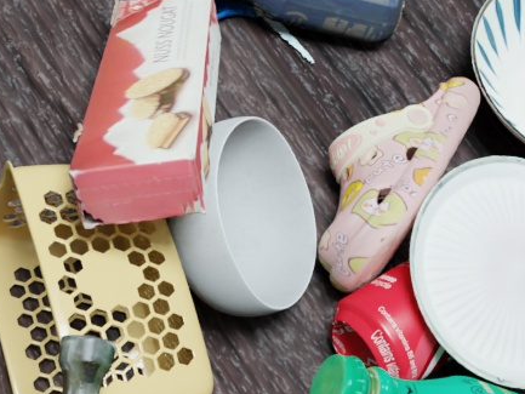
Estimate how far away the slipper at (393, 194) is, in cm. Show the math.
Opposite edges: (465, 77), (339, 290)
Physical size across the line of sight ≈ 17.9 cm
Apparent size = √((465 − 339)² + (290 − 77)²) = 247 px
Focal length ≈ 1110 px
Distance from the camera = focal length × physical size / apparent size = 1110 × 17.9 / 247 = 80.4 cm
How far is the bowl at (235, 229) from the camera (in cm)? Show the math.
Opposite edges: (244, 116), (244, 317)
Physical size across the line of sight ≈ 13.7 cm
Apparent size = 317 − 116 = 201 px
Distance from the camera = focal length × physical size / apparent size = 1110 × 13.7 / 201 = 75.7 cm
